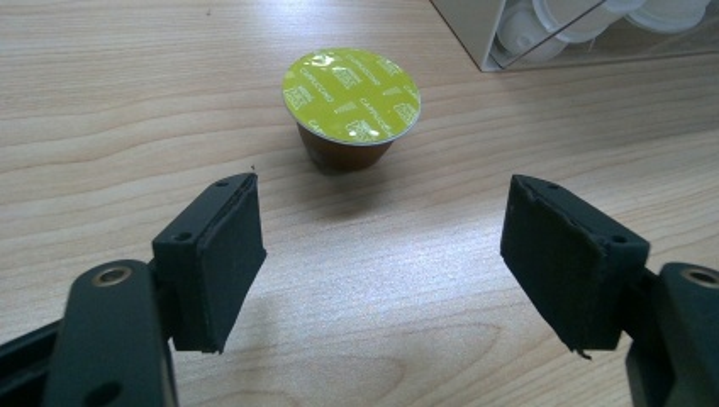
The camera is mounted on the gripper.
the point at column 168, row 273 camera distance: 7 cm
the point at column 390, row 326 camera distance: 13 cm
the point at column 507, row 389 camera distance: 13 cm
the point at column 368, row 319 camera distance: 13 cm
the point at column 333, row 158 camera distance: 15 cm
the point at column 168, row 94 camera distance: 17 cm
